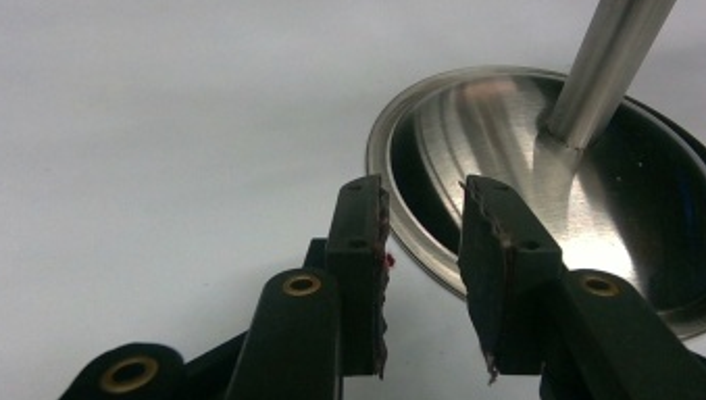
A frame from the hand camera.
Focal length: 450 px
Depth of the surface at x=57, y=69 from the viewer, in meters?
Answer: The depth is 0.20 m.
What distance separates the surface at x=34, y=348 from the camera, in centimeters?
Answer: 12 cm.
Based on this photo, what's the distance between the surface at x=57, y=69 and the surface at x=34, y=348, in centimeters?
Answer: It comes to 14 cm.
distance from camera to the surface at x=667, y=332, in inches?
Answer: Maybe 2 in.
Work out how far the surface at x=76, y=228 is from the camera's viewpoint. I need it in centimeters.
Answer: It's roughly 14 cm from the lens.
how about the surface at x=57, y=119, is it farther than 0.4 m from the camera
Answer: No
